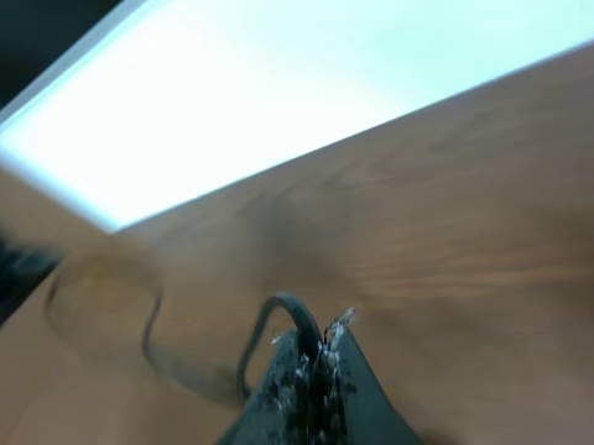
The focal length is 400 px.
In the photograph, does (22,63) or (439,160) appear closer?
(439,160)

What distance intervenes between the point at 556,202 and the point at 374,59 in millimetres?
330

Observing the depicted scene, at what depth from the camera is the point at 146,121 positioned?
0.787 metres

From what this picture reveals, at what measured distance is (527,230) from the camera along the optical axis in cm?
43.1

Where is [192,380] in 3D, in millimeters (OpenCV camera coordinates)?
(-155, 235, 602)

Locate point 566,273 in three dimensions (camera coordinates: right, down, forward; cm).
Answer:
(26.5, 5.1, 38.2)

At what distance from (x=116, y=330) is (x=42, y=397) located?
21.1 cm

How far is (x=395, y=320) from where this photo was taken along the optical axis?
0.463 meters

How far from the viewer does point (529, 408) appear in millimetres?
339

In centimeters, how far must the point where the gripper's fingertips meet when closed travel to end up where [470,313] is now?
37.4

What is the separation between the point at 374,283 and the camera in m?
0.511

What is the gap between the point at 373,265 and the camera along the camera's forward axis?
1.736 ft

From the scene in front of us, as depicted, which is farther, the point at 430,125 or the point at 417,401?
the point at 430,125

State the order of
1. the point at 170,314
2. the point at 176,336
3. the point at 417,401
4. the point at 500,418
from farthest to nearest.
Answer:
the point at 170,314 → the point at 176,336 → the point at 417,401 → the point at 500,418

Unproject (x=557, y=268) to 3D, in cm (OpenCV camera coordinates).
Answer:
(26.1, 4.6, 39.0)

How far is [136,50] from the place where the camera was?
66.5cm

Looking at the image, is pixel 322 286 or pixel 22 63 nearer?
pixel 322 286

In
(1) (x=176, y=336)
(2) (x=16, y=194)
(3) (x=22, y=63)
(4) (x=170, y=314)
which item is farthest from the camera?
(2) (x=16, y=194)

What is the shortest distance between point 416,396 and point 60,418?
0.676 metres

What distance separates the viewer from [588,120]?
462mm

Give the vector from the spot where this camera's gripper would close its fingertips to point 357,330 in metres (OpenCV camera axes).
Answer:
(0.070, 0.097, 0.391)

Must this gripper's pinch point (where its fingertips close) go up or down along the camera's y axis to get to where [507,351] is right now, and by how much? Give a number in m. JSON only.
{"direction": "down", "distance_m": 0.089}

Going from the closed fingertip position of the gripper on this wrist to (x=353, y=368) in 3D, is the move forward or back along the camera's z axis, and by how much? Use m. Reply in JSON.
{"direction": "back", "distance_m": 0.022}

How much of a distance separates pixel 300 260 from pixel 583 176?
380mm

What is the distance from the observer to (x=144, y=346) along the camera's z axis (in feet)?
2.366

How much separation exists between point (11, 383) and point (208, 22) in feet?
2.761

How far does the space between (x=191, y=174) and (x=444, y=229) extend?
1.924 ft
